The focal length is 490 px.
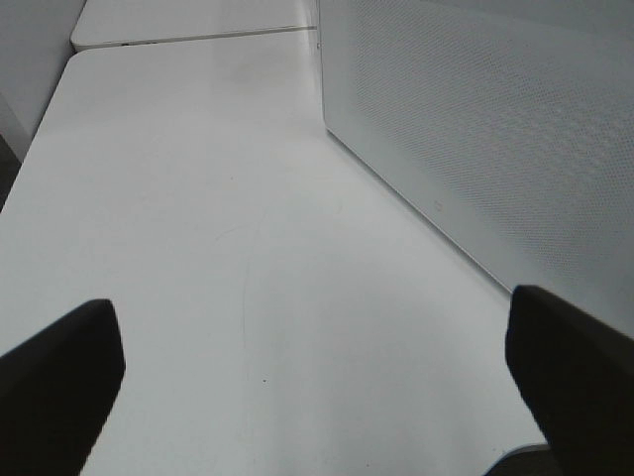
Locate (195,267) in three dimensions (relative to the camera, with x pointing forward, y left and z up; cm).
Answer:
(44.9, 11.0, -4.7)

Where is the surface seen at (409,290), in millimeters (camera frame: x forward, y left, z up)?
(420, -81, -63)

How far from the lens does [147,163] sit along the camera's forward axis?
0.543 meters

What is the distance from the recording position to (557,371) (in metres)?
0.101

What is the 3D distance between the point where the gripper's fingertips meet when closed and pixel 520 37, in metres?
0.239

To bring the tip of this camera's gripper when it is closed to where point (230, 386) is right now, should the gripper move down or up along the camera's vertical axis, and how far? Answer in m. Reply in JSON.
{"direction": "down", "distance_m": 0.098}

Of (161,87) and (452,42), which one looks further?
(161,87)

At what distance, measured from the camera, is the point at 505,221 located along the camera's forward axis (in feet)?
1.192

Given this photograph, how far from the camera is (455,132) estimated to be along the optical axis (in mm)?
364

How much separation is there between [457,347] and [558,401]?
0.978 ft

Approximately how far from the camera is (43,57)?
0.623 m

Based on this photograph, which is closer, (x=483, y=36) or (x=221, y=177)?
(x=483, y=36)

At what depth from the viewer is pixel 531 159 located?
0.315m

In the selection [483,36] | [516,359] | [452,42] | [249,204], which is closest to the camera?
[516,359]

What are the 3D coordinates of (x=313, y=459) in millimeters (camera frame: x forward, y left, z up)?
(340, 1, -168)

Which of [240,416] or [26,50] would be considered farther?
[26,50]

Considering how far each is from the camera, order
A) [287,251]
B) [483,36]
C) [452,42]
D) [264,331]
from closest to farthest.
[483,36] < [452,42] < [264,331] < [287,251]

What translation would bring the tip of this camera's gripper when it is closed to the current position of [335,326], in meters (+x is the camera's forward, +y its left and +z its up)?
(0.282, -0.017, -0.059)

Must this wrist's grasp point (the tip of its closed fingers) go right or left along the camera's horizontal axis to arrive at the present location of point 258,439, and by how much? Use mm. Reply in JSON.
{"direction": "left", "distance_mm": 41}

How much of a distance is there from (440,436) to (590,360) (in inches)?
11.33

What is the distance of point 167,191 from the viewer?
0.512 m

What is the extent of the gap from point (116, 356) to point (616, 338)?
0.108 m

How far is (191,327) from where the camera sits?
41.1 centimetres

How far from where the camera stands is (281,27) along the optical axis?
70.5 cm

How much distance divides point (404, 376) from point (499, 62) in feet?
0.759

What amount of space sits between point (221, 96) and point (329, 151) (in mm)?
172

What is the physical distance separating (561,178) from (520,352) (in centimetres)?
21.9
